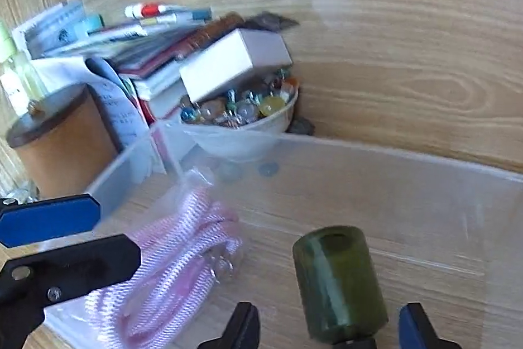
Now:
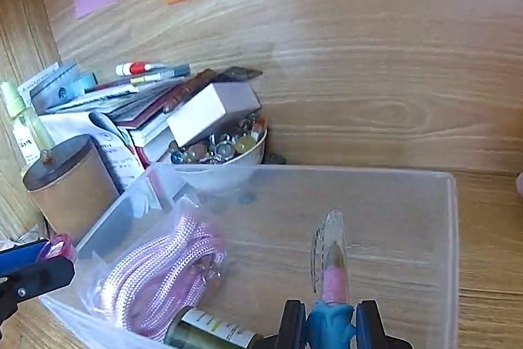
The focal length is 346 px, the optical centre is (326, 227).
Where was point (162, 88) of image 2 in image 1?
[176, 32]
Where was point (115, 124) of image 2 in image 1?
[117, 72]
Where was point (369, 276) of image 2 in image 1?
[412, 284]
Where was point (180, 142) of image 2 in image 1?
[193, 97]
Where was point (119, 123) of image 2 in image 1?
[122, 70]
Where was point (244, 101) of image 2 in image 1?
[273, 55]
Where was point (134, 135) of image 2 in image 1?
[138, 86]
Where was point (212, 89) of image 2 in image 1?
[237, 36]
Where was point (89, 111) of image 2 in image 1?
[87, 56]
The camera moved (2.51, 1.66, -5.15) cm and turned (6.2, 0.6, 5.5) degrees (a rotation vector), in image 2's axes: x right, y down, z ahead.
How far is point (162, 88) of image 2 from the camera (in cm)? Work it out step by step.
Same point in image 1: (176, 32)
Lens distortion: too large to triangulate
Estimated depth ≈ 31.3 cm
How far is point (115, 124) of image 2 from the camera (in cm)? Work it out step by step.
Same point in image 1: (117, 72)
Lens distortion: too large to triangulate
Estimated depth ≈ 29.2 cm
